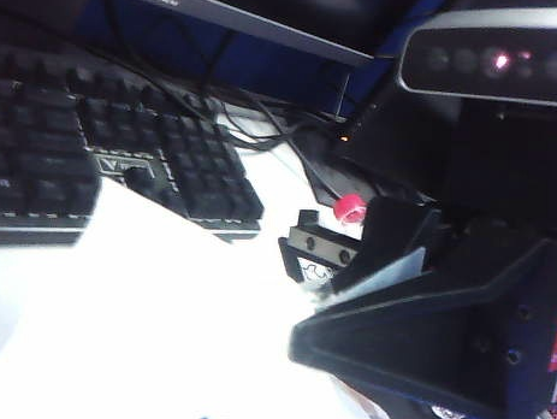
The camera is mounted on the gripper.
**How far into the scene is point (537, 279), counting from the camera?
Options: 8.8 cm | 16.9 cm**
16.9 cm

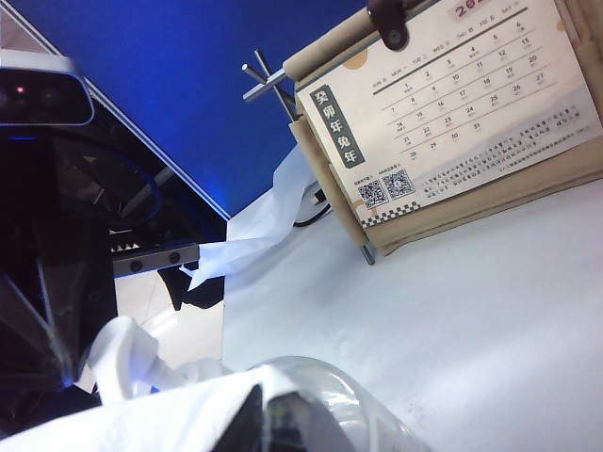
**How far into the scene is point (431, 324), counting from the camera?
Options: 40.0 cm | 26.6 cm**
26.6 cm

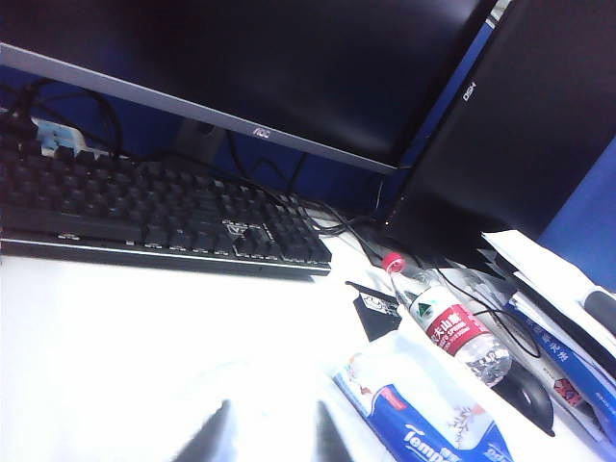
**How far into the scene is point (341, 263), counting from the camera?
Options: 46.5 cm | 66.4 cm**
66.4 cm

